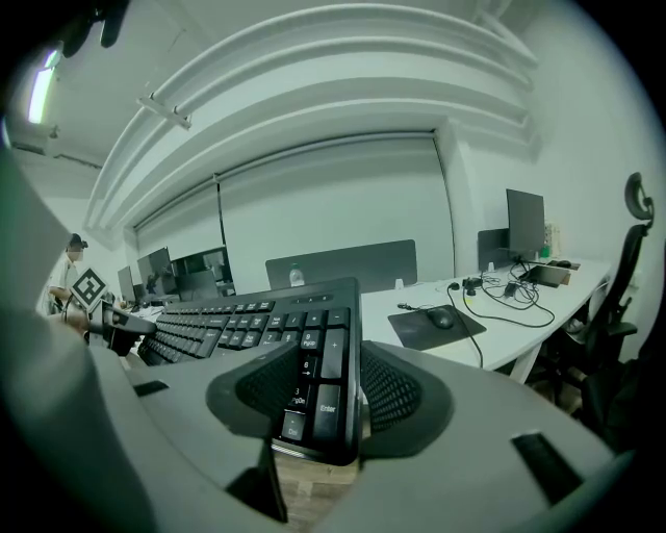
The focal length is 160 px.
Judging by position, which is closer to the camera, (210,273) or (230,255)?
(210,273)

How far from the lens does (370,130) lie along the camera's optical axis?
34.90 inches

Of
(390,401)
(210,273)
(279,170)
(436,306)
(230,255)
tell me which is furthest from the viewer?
(230,255)

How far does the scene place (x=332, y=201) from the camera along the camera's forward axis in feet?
3.322

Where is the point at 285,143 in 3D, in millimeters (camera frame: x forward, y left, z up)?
(906, 332, 842)

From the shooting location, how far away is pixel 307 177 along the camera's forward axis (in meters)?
1.005

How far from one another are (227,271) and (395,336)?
4.310 feet

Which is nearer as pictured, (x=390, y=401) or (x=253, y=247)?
(x=390, y=401)

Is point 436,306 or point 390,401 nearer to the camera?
point 390,401

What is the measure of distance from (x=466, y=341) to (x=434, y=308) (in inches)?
8.23

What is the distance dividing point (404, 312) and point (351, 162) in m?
0.983

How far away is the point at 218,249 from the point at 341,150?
1242 mm

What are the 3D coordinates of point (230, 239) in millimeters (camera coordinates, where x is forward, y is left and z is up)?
(1121, 827, 196)

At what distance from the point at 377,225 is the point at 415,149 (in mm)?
648

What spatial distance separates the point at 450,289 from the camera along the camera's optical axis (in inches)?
23.63

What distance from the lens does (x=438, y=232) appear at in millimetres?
971

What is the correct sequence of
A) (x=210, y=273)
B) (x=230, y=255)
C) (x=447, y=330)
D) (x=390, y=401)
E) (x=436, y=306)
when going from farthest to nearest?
(x=230, y=255) → (x=210, y=273) → (x=436, y=306) → (x=447, y=330) → (x=390, y=401)

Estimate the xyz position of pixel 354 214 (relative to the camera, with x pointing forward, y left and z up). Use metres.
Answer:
(1.012, -0.138, 0.329)

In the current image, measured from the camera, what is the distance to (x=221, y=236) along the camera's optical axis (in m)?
1.128

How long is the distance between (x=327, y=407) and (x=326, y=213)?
1043 mm

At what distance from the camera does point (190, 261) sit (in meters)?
1.181

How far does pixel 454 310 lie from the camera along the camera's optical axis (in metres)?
0.458

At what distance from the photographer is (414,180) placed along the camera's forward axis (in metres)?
0.939
